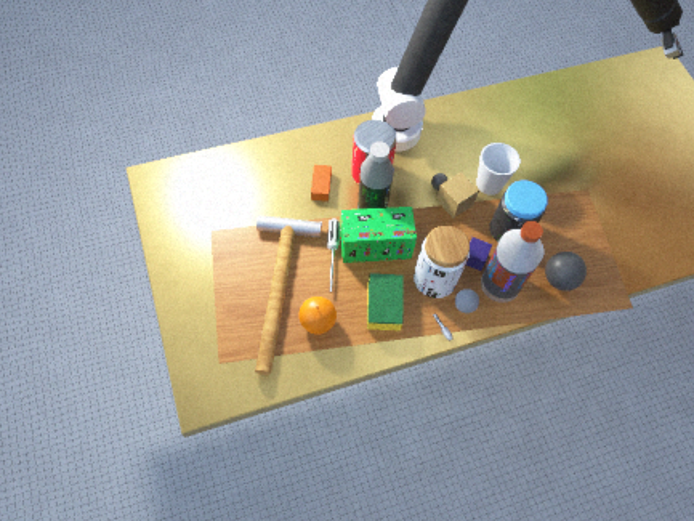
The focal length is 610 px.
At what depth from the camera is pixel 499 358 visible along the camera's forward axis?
1.798 metres

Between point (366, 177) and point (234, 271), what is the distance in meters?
0.273

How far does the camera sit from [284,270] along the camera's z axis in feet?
3.324

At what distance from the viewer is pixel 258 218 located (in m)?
1.054

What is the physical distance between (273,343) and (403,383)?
875 mm

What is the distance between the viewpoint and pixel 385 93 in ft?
3.549

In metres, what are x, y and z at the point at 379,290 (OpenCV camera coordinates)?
(0.052, 0.050, 0.989)

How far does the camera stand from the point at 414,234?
994 millimetres

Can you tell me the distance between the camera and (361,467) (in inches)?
64.62

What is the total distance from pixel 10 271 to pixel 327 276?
1300mm

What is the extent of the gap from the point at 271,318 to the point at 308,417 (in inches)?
31.82

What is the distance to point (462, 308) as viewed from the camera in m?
0.989

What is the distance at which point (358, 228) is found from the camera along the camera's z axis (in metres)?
0.996

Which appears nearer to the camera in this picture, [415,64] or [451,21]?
[451,21]

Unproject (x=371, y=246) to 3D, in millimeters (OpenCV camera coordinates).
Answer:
(40, -24, 1003)

